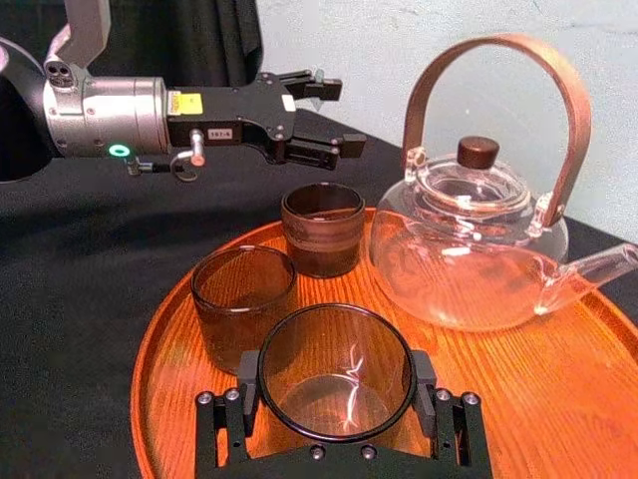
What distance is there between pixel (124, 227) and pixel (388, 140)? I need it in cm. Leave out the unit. 44
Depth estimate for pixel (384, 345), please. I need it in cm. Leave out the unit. 19
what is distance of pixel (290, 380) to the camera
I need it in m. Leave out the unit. 0.20
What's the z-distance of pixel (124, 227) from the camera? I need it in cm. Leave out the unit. 43
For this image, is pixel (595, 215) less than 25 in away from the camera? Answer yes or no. Yes
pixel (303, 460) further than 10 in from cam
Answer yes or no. No
